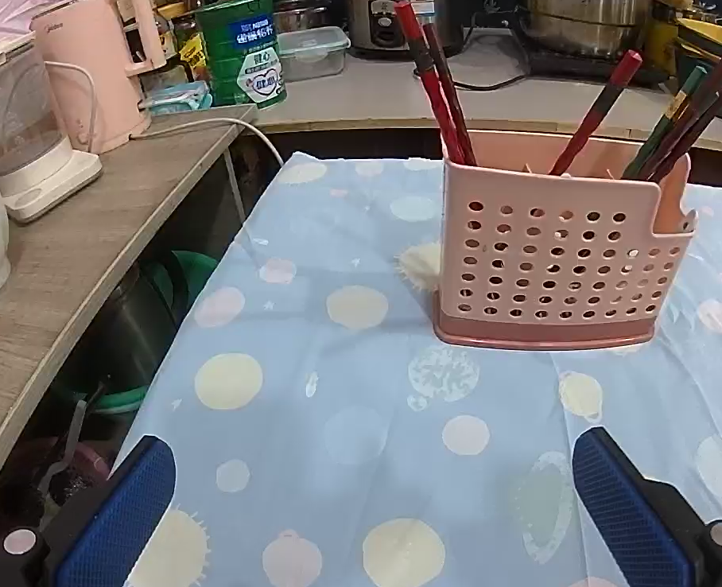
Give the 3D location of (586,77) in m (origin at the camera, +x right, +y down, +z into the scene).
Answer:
(0.413, -0.397, 0.769)

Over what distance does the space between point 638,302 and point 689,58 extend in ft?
2.123

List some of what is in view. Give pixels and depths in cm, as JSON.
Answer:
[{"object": "pink perforated plastic utensil holder", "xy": [558, 269], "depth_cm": 31.0}]

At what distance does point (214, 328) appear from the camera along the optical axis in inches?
15.52

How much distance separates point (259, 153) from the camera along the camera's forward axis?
0.777 m

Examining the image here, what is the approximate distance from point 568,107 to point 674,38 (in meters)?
0.344

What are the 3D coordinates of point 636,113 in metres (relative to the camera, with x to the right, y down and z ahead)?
(0.439, -0.288, 0.656)

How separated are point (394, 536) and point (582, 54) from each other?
2.781 feet

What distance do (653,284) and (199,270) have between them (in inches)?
26.54

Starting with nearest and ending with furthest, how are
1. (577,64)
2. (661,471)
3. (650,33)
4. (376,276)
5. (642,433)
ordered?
(661,471) < (642,433) < (376,276) < (577,64) < (650,33)

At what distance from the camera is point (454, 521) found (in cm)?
26.3

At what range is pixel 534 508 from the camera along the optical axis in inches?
10.28

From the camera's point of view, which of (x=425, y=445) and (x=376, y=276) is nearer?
(x=425, y=445)

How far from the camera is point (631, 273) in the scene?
0.307 meters

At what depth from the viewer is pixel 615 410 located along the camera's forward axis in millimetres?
302

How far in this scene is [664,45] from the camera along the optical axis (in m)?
0.789

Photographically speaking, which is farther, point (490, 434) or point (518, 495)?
point (490, 434)

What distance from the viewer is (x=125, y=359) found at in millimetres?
618
